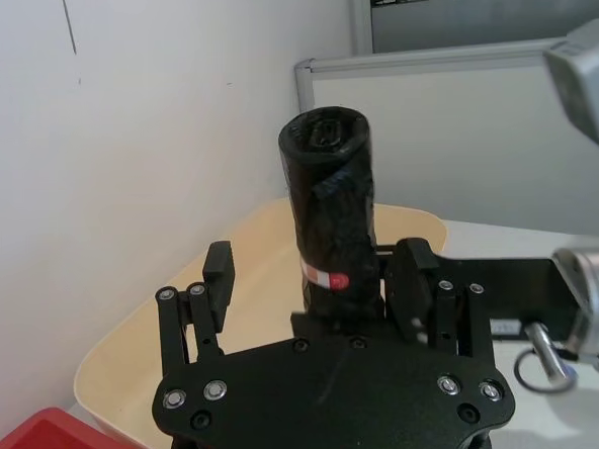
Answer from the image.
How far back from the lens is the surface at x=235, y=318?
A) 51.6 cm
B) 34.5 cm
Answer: A
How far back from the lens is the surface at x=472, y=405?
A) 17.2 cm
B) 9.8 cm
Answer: B
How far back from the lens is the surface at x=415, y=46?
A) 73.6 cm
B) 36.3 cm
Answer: A
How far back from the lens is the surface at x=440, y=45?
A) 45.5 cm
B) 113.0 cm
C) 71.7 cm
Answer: C
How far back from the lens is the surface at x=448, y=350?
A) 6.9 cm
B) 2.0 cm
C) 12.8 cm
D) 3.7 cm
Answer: C
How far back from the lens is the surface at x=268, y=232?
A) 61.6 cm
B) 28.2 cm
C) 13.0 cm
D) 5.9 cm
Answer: A
